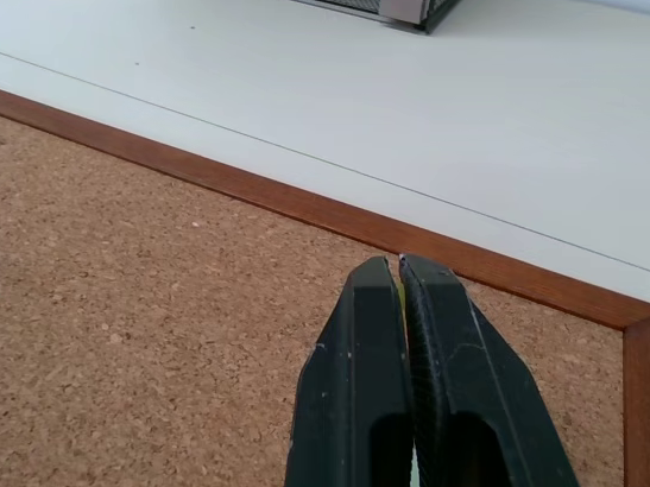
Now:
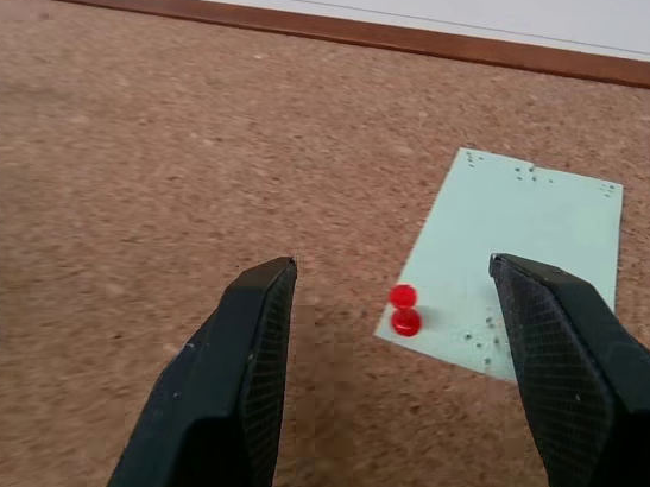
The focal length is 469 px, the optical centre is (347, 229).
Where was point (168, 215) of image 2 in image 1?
[45, 440]
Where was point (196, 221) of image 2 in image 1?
[73, 452]
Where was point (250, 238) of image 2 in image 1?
[123, 484]
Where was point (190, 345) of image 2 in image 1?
on the gripper
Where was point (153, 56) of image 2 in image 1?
[93, 209]
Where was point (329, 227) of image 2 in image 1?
[211, 479]
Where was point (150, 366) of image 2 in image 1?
out of view
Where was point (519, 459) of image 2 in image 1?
out of view
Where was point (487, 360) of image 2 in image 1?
out of view
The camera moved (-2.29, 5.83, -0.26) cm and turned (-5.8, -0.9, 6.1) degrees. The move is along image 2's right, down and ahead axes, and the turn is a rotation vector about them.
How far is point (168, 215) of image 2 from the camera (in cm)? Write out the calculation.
Same point in image 1: (45, 440)
Lens distortion: small
Without the rotation = (45, 440) rotated by (5.8, 0.9, -6.1) degrees = (88, 412)
Parallax in y = 412 - 215 = 197 px
Pixels from centre = 412 - 229 = 183 px
Depth = (focal length · move down - pixels from centre · move ahead) / parallax = (469 · 5.83 - 183 · (-0.26)) / 197 = (2734.27 - (-47.58)) / 197 = 2781.85 / 197 = 14.1 cm
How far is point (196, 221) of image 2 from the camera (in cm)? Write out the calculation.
Same point in image 1: (73, 452)
Lens distortion: small
Without the rotation = (73, 452) rotated by (5.8, 0.9, -6.1) degrees = (116, 420)
Parallax in y = 420 - 221 = 199 px
Pixels from centre = 420 - 229 = 191 px
Depth = (focal length · move down - pixels from centre · move ahead) / parallax = (469 · 5.83 - 191 · (-0.26)) / 199 = (2734.27 - (-49.66)) / 199 = 2783.93 / 199 = 14.0 cm
